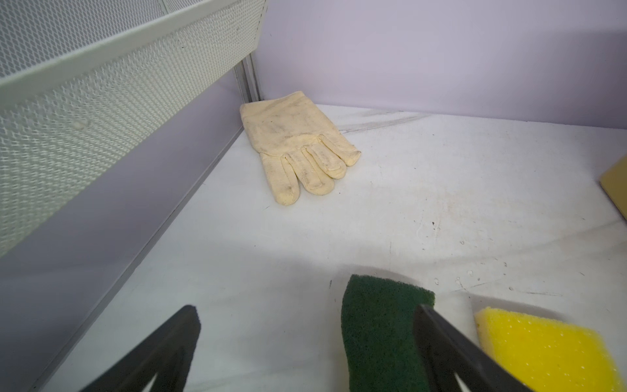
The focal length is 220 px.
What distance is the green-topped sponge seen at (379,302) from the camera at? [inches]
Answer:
It's about 6.9 in away.
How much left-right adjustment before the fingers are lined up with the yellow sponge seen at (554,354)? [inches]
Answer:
My estimate is 6.5 in to the right.
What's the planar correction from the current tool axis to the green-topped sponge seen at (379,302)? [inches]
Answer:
You'd move 2.2 in to the right and 2.5 in down.
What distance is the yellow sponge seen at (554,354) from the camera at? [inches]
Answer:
It's 5.8 in away.
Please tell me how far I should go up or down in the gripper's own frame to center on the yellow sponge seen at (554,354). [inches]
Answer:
The up/down move of the end effector in its own frame that lines it up with the yellow sponge seen at (554,354) is 2.7 in down.
